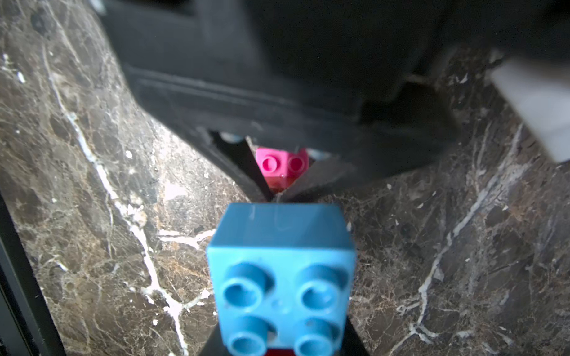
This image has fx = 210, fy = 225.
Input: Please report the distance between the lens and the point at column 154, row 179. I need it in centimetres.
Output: Around 14.7 cm.
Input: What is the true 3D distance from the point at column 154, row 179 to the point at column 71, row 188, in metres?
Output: Estimated: 0.062 m.
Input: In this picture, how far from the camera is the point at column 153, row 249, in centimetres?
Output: It's 16.4 cm away.
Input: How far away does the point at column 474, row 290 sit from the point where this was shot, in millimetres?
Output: That's 185 mm.
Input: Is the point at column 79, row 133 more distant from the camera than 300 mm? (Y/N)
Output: N.
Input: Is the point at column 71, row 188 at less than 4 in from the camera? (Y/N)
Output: N.
